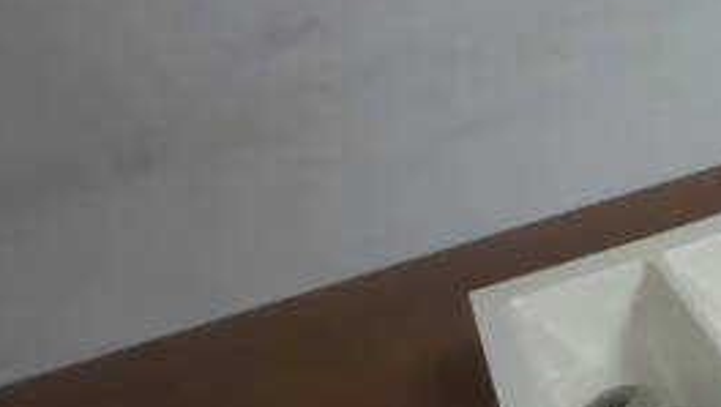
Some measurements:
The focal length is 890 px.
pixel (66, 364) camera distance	65.7cm
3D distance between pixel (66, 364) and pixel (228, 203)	16.3cm
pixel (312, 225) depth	62.3cm
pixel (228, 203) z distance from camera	61.9cm
